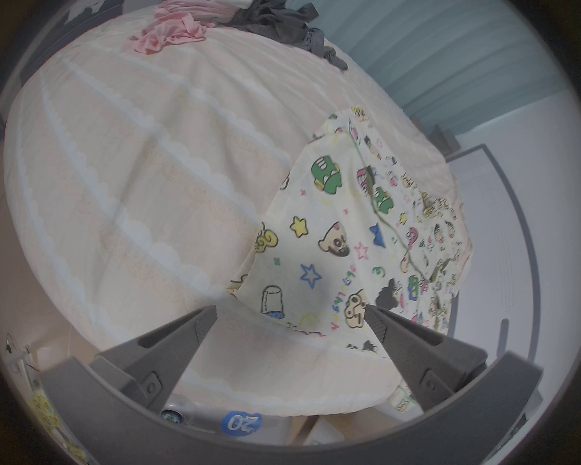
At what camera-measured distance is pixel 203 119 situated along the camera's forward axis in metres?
0.13

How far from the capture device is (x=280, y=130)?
6.86 inches

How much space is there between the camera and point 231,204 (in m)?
0.13

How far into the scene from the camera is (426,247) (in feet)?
1.02

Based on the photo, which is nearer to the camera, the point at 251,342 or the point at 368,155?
the point at 251,342

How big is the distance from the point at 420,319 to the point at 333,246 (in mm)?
289

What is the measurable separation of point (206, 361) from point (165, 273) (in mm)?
77

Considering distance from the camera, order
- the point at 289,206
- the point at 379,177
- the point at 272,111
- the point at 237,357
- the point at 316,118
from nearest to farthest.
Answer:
the point at 237,357
the point at 289,206
the point at 272,111
the point at 316,118
the point at 379,177

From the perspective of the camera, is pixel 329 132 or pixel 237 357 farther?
pixel 329 132

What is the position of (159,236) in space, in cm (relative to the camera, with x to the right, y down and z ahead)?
(-10.0, 0.3, 10.0)

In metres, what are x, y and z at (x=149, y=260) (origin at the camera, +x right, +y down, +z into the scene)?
(-0.106, 0.021, 0.093)

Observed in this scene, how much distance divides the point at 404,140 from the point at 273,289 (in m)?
0.68

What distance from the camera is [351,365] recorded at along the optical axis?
0.15 m

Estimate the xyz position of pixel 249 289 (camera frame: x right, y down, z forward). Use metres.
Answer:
(-0.032, 0.046, 0.122)

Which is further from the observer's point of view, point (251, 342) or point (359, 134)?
point (359, 134)

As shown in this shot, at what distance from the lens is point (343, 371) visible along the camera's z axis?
14.7 centimetres

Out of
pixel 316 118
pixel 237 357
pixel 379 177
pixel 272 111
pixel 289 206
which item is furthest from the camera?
pixel 379 177

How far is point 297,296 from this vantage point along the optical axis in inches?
5.45

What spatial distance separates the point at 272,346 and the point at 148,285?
0.374ft

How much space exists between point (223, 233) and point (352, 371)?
22.7cm

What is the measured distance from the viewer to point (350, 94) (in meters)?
0.34

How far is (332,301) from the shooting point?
15.2cm

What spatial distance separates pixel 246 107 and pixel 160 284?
0.21 metres
